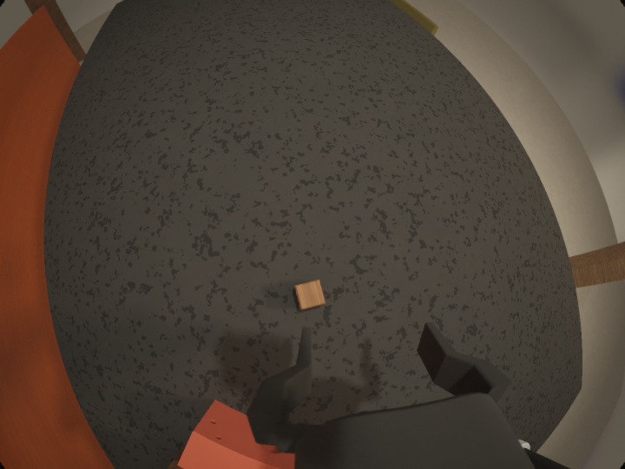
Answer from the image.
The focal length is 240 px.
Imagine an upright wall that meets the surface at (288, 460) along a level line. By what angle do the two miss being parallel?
0 degrees.
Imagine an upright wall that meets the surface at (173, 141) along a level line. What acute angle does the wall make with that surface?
90 degrees.
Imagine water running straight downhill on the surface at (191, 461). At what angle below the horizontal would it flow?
0 degrees.
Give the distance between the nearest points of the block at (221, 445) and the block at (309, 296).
0.124 metres.
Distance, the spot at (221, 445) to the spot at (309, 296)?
0.144 metres.
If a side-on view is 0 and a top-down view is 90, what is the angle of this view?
75 degrees.
